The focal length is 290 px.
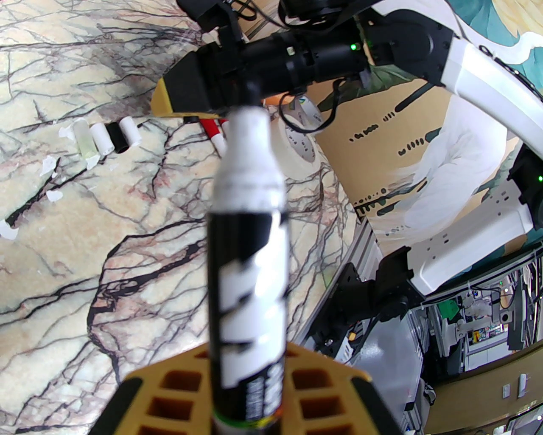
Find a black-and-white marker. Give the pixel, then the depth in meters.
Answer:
[248, 255], 0.040 meters

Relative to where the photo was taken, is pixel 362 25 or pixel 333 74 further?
pixel 333 74

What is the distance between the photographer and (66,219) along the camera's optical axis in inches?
7.86

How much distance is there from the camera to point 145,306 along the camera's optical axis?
0.223 metres

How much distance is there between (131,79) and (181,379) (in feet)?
1.122

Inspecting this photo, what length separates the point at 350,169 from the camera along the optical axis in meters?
0.663

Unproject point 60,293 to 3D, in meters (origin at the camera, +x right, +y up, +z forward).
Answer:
(-0.144, -0.065, 0.174)

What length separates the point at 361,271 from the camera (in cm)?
54.4

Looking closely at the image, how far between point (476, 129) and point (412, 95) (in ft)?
0.594

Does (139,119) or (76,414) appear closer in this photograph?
(76,414)

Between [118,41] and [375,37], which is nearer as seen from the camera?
[375,37]

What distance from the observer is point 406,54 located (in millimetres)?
165

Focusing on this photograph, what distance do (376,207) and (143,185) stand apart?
57.9 centimetres

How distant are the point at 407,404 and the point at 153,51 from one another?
969 mm

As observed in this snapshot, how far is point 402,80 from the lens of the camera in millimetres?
519

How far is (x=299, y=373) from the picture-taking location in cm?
6.7

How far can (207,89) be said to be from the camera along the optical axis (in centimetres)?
21.9

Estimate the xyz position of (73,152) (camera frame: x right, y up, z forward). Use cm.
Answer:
(-16.3, 5.3, 22.3)
